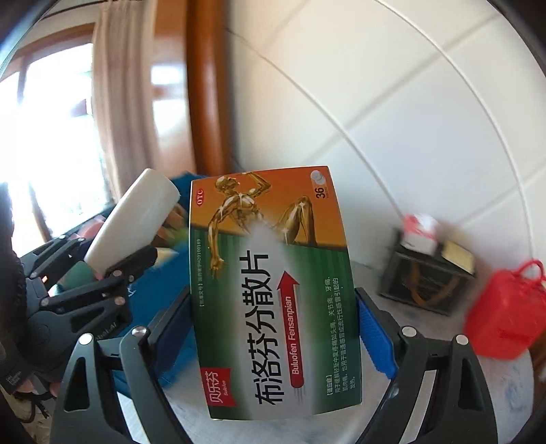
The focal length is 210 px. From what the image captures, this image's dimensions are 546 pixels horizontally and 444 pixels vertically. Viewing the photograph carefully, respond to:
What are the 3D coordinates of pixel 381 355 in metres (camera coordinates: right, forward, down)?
(0.047, 0.070, 0.054)

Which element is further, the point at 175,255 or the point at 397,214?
the point at 397,214

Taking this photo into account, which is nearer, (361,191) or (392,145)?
(392,145)

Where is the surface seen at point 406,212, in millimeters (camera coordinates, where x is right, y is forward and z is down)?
(427, 574, -55)

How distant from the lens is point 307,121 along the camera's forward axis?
1.971 feet

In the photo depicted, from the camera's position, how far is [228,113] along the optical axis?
0.708 metres

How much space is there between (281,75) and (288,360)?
73.7 cm

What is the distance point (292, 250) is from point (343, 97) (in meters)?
0.601

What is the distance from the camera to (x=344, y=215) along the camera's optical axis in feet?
2.269

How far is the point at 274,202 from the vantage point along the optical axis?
123mm

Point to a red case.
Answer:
(505,318)

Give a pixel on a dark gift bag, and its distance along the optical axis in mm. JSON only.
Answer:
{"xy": [423, 280], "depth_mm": 499}

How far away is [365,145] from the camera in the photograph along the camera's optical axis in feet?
1.814

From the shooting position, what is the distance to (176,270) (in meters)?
0.294

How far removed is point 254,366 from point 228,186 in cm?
10.5

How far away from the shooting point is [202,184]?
13.0 centimetres

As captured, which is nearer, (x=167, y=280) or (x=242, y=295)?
(x=242, y=295)

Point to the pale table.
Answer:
(427, 393)

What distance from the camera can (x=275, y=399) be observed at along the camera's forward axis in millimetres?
82

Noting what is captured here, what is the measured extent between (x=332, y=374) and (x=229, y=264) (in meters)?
0.081
